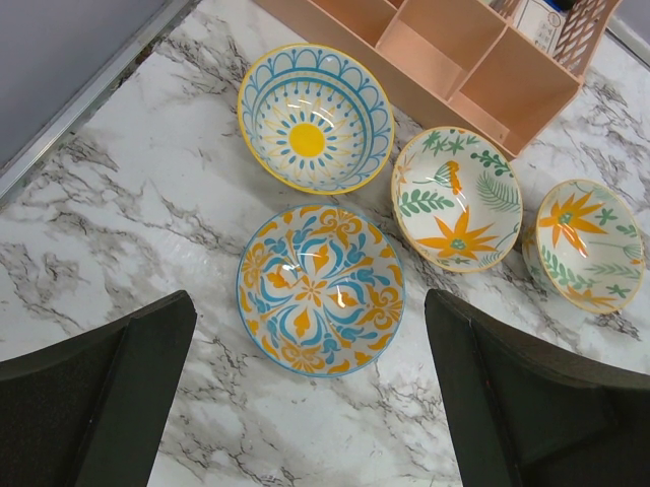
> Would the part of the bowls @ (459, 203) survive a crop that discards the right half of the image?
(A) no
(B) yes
A
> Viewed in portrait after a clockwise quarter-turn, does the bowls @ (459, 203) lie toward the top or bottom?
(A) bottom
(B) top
A
